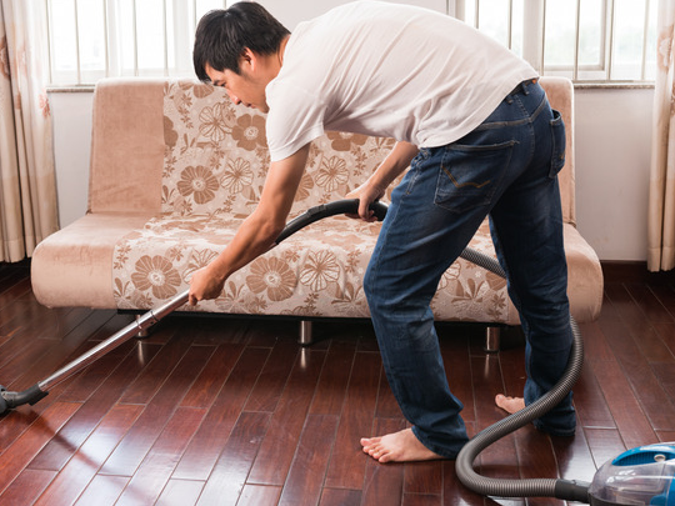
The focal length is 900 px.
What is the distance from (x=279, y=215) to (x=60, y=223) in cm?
229

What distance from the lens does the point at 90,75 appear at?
3.64 m

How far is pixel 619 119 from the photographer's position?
345 centimetres

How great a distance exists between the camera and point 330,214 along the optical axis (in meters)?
2.13

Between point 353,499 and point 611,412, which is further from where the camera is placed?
point 611,412

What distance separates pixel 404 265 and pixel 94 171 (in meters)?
1.79

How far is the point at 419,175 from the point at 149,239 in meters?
1.27

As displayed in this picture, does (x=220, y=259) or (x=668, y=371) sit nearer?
(x=220, y=259)

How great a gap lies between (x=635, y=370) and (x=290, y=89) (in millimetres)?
1517

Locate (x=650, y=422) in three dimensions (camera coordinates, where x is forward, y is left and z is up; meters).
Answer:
(2.27, -0.77, -0.42)

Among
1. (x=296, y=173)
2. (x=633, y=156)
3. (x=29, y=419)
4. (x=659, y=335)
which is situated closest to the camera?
(x=296, y=173)

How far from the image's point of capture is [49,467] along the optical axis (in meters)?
2.02

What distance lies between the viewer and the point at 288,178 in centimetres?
166

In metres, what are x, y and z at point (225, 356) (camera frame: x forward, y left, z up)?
(2.73, 0.34, -0.32)

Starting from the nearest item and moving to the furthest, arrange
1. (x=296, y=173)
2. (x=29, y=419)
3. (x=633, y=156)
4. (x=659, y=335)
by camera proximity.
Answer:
(x=296, y=173), (x=29, y=419), (x=659, y=335), (x=633, y=156)

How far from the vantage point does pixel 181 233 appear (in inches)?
114

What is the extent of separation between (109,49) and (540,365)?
2313mm

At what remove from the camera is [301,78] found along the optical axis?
1.64 meters

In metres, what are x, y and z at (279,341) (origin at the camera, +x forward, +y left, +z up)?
(2.87, 0.19, -0.28)

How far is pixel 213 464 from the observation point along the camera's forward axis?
2048 millimetres

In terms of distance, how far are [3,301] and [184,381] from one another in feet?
3.65

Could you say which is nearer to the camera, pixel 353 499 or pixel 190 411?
pixel 353 499

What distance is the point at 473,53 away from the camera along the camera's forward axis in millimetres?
1736
